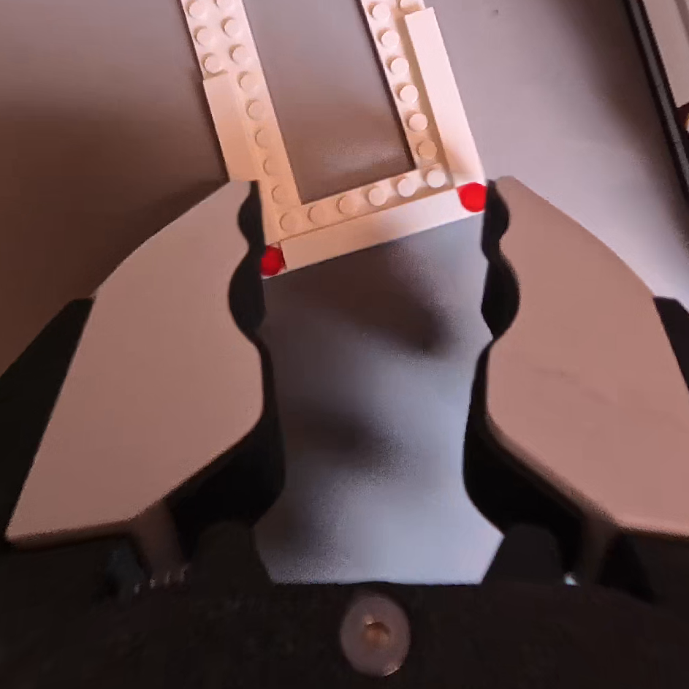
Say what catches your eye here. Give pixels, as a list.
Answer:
- red studs (470, 196)

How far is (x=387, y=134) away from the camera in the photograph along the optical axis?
0.502 feet

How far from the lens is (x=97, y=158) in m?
0.16

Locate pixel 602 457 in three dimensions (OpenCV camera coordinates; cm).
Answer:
(3.0, 1.2, 7.1)

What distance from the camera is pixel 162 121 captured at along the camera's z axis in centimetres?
15.8

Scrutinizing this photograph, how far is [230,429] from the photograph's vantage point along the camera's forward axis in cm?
7.6

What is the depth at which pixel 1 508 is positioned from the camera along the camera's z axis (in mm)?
70

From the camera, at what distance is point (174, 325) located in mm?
89

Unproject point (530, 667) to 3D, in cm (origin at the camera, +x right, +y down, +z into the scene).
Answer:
(1.5, 2.5, 5.4)

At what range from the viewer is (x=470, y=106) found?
0.15 meters

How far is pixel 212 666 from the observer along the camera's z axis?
2.16 inches
